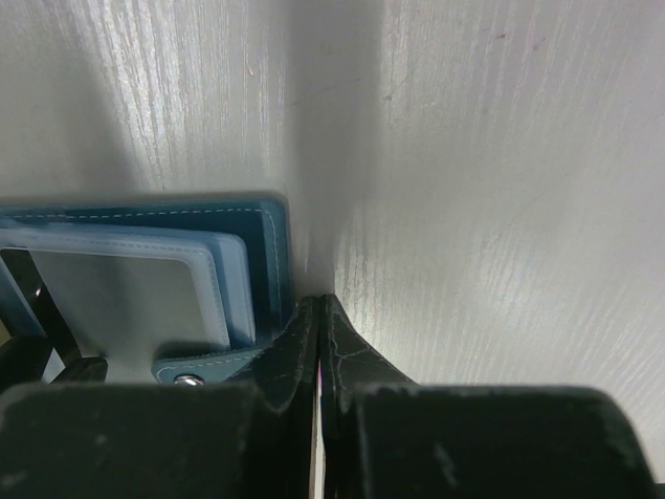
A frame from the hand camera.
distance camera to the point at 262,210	124 mm
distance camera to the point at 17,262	124 mm
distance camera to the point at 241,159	116 mm
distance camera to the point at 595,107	115 mm
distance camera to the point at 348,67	105 mm
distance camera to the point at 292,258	137 mm
